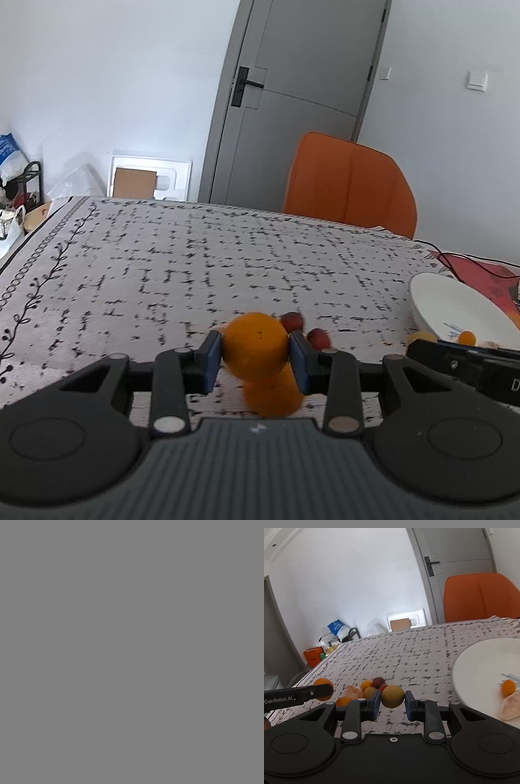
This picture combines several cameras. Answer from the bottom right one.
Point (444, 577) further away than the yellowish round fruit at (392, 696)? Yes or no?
yes

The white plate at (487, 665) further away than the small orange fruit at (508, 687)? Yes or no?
yes

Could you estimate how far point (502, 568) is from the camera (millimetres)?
953 millimetres

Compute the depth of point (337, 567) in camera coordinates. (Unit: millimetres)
1565 millimetres

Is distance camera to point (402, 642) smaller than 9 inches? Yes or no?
no

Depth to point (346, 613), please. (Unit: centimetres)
189.6 centimetres

